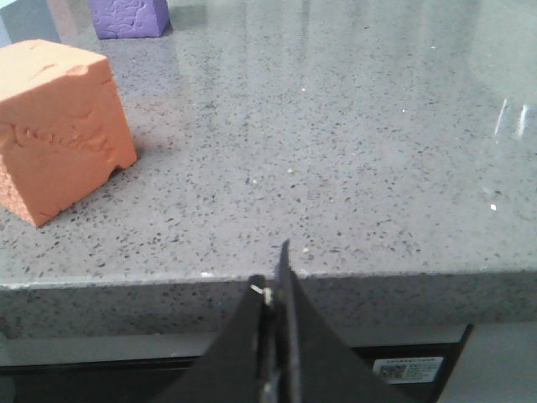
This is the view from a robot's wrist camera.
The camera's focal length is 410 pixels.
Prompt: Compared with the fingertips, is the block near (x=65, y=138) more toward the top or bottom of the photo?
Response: The block near (x=65, y=138) is closer to the top edge than the fingertips.

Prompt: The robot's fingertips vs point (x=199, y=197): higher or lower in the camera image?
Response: In the camera image, the robot's fingertips appear lower than point (x=199, y=197).

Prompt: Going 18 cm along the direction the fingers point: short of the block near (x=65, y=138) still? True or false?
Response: False.

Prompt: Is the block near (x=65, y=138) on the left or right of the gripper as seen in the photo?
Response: Hmm, left.

